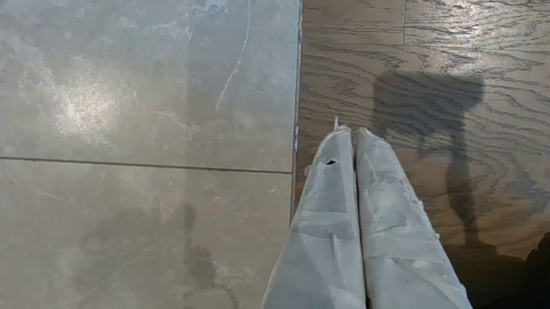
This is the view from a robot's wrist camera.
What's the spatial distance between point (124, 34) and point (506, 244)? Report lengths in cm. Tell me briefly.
Estimated: 56.9 cm.
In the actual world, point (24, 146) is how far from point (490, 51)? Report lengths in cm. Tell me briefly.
62.2 cm or so.
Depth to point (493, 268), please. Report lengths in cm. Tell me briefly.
Depth: 55.6 cm.
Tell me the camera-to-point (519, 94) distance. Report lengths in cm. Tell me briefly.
53.2 cm or so.
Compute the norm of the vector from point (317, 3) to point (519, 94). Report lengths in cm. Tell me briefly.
That's roughly 28.2 cm.
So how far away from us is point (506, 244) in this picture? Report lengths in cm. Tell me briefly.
I'd say 55.1 cm.
